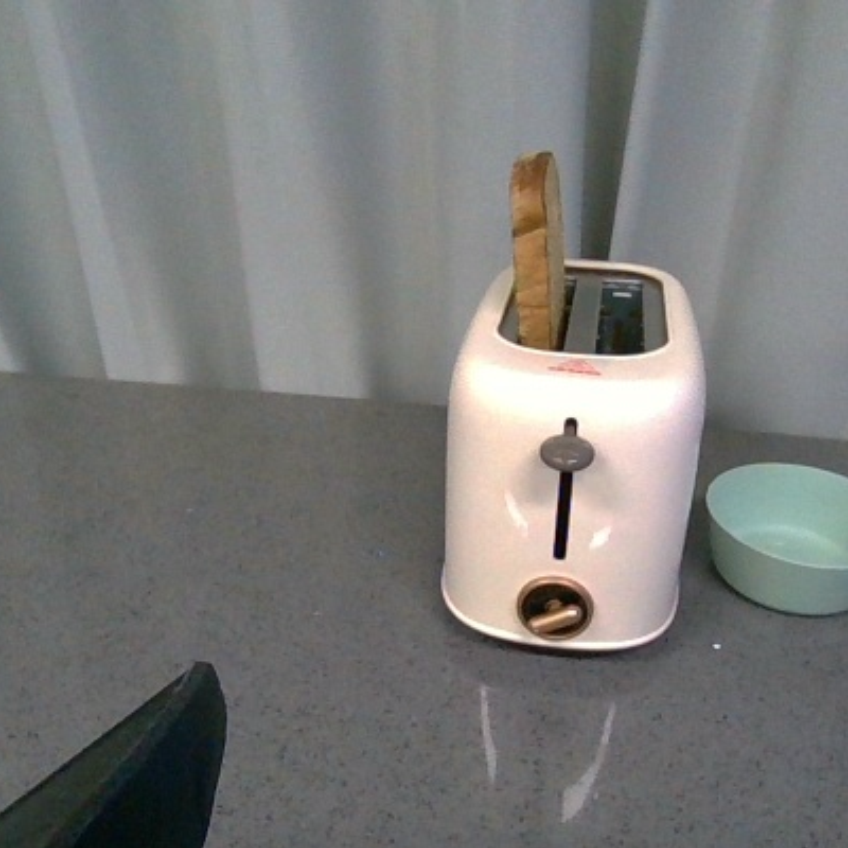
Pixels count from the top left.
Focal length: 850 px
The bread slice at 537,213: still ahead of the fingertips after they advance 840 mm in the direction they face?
no

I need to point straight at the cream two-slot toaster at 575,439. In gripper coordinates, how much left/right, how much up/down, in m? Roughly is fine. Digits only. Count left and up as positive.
[-0.03, -0.08]

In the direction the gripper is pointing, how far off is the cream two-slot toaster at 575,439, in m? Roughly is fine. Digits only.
0.26

